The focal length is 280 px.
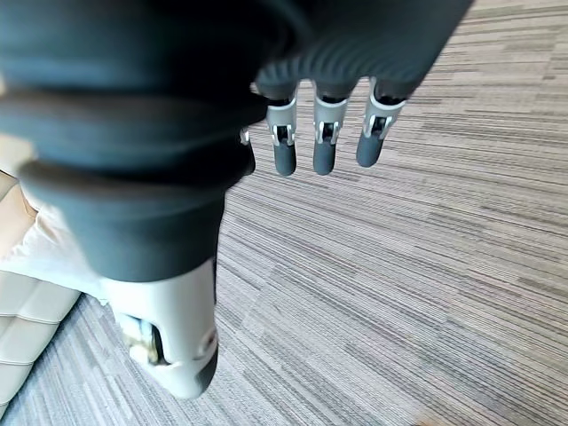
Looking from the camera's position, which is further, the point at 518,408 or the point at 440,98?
the point at 440,98

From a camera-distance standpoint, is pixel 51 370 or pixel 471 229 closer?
pixel 471 229

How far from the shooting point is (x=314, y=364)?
25.26 inches

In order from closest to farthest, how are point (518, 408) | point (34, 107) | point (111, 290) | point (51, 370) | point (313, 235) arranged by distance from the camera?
1. point (34, 107)
2. point (111, 290)
3. point (518, 408)
4. point (313, 235)
5. point (51, 370)

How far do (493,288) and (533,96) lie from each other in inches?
18.98

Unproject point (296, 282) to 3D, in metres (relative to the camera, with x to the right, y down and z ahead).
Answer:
(0.069, 0.153, 0.751)

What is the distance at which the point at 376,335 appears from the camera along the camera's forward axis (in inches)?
23.70

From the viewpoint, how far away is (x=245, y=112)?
0.180 feet

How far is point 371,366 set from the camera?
0.584 meters

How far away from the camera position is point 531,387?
1.486ft

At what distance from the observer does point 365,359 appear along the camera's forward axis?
0.595 m

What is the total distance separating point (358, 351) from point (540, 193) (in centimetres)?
49.3

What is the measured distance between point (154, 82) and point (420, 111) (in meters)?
0.918

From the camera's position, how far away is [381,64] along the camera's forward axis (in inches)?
2.65

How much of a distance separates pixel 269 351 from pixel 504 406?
18.30 inches

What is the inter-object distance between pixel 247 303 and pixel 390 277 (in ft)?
1.282

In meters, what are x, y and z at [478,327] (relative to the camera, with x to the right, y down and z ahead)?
(0.386, 0.190, 0.522)

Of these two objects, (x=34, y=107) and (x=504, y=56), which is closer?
(x=34, y=107)

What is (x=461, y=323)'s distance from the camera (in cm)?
53.8

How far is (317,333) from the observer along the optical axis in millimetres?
667

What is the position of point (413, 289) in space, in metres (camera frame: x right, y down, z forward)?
(0.306, 0.138, 0.606)

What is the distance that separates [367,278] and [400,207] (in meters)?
0.198

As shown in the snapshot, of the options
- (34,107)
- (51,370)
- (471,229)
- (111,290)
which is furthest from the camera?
(51,370)
